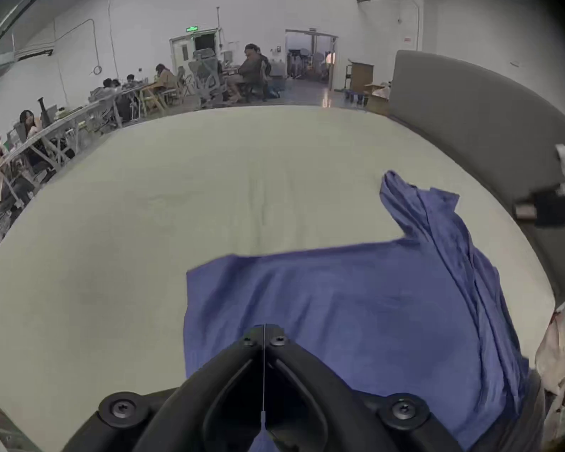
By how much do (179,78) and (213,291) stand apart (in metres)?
5.801

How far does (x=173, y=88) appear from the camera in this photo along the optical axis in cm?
372.3

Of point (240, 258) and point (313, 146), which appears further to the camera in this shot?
point (313, 146)

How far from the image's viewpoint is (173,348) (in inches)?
7.18

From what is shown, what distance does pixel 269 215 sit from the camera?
1.160 feet

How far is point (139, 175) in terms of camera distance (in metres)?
0.461

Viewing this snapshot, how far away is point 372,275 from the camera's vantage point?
27.1cm

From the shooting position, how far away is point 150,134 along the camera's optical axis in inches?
29.65

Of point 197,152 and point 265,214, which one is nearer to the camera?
point 265,214

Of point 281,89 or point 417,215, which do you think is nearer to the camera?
point 417,215

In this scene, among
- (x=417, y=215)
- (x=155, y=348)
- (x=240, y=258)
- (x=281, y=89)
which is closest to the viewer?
(x=155, y=348)

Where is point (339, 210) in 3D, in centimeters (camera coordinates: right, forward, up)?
(10.8, 37.5, 2.9)

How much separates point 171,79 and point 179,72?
0.466 meters

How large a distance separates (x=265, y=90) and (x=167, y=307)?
4.798 metres

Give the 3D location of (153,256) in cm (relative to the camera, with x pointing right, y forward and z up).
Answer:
(-20.2, 27.3, -4.6)

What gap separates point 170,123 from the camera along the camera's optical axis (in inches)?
33.84

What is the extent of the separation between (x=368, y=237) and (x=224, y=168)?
14.16 inches

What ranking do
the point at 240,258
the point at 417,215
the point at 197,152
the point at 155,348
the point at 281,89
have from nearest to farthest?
1. the point at 155,348
2. the point at 240,258
3. the point at 417,215
4. the point at 197,152
5. the point at 281,89

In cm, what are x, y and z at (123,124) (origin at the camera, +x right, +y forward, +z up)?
(-344.4, 317.9, 235.5)

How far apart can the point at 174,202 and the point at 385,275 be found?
0.405m

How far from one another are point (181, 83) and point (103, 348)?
588.3 centimetres

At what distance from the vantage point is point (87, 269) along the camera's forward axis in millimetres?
238

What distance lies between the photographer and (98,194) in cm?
40.1
